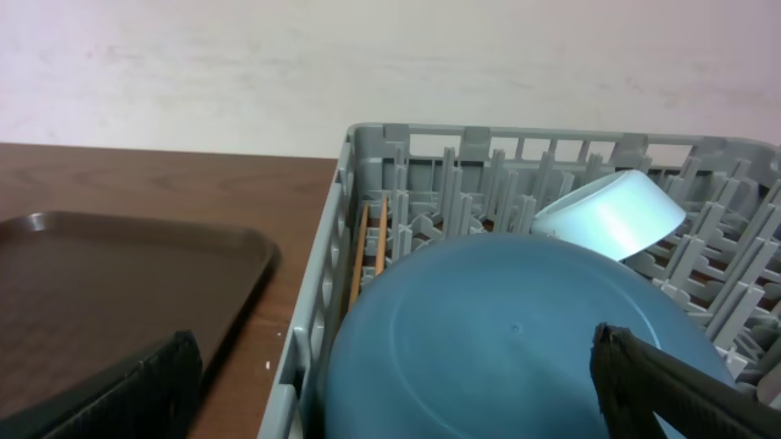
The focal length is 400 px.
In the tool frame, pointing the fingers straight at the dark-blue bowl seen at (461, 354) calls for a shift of 3 cm to the right and 5 cm down.
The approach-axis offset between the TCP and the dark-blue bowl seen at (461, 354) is 5 cm.
